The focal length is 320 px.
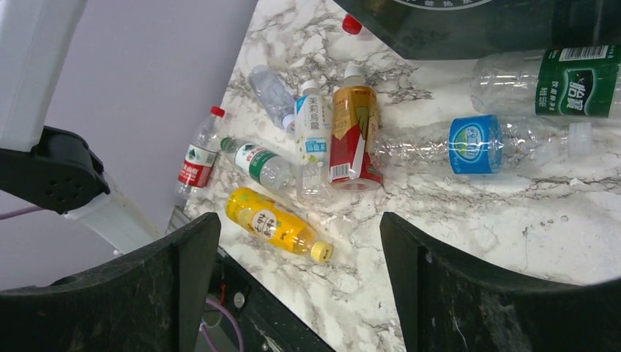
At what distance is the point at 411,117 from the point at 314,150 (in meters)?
0.15

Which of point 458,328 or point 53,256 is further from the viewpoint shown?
point 53,256

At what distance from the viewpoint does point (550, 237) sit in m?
0.31

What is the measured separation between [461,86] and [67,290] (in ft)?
1.45

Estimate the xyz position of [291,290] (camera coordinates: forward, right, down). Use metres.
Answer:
(0.524, -0.036, 0.186)

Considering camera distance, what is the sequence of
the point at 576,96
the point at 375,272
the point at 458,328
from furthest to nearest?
the point at 375,272 > the point at 576,96 > the point at 458,328

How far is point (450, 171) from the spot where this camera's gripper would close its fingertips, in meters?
0.27

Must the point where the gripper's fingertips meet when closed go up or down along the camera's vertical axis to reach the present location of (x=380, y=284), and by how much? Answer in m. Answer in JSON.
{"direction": "down", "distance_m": 0.124}

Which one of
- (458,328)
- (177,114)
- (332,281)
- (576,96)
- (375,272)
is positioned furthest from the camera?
(177,114)

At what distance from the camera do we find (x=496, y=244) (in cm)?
34.3

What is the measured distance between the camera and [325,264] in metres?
0.49

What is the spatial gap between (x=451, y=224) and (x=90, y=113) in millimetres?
720

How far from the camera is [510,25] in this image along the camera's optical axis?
0.30 meters

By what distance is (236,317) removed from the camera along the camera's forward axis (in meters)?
0.59

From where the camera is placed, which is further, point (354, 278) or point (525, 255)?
point (354, 278)

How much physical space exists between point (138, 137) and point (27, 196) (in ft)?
1.39

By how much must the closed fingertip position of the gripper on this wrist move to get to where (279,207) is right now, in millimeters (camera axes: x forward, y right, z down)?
(382, -49, 30)

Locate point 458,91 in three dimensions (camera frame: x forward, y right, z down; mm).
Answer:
(406, 188, -112)

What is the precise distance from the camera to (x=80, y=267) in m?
0.73

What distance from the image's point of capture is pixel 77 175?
359 millimetres

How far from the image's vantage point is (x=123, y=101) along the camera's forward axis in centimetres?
69.6

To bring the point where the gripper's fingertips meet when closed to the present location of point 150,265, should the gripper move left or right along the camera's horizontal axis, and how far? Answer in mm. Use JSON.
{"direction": "left", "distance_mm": 38}

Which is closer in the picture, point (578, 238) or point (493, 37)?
point (578, 238)

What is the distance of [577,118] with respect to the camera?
0.992ft

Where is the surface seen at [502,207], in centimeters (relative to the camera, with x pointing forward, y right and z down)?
(34.6, 20.9, 3.3)

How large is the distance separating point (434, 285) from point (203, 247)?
0.09 m

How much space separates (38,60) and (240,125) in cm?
44.0
